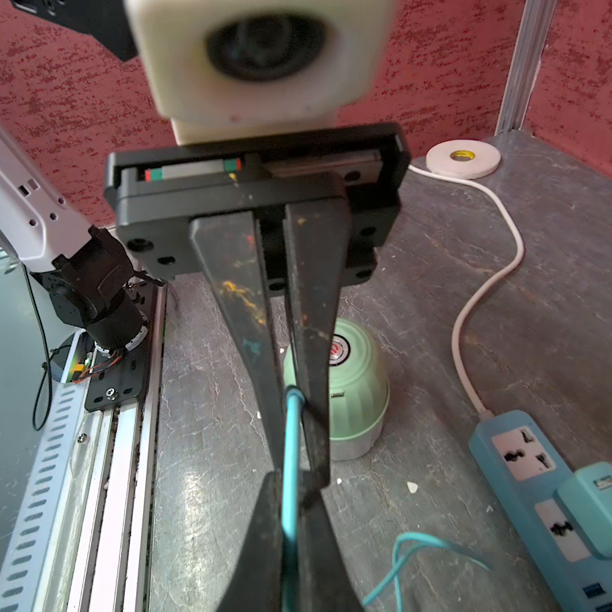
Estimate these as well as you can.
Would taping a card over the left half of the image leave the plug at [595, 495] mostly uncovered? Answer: yes
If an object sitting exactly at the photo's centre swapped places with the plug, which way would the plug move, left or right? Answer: left
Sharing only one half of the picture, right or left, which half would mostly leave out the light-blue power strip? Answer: left
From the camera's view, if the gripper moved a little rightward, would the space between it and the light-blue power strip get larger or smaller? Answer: smaller
